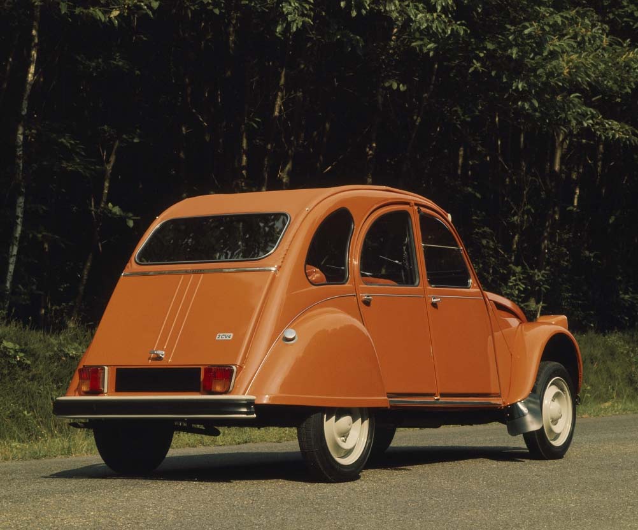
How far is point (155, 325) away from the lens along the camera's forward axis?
325 inches

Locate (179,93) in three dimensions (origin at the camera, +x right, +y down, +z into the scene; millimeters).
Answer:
(-2469, -3034, 20125)

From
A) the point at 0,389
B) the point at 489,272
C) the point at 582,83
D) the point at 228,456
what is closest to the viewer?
the point at 228,456

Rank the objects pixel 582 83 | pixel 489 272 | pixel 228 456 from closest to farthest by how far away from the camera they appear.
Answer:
pixel 228 456 → pixel 582 83 → pixel 489 272

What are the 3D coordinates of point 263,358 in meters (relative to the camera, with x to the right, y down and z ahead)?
(-0.37, 0.63, 7.70)

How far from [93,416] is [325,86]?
13330 mm

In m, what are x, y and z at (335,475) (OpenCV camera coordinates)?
(0.11, 1.47, 7.92)

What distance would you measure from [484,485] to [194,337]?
7.56 feet

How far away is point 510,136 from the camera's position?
26828mm

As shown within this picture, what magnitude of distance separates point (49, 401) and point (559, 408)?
641 cm

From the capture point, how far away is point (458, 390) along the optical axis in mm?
9320

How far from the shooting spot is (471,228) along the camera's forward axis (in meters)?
25.3

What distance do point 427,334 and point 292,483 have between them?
5.88 ft

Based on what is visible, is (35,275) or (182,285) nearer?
(182,285)

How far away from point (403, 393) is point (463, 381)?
87cm

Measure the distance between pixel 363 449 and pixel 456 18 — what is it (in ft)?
37.7

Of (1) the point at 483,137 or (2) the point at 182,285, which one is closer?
(2) the point at 182,285

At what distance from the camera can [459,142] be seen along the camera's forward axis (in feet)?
80.8

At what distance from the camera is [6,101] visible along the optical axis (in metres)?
18.1

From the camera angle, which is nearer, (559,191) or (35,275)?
(35,275)

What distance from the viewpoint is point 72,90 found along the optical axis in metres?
19.4

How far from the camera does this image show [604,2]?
907 inches

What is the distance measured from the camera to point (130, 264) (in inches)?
352
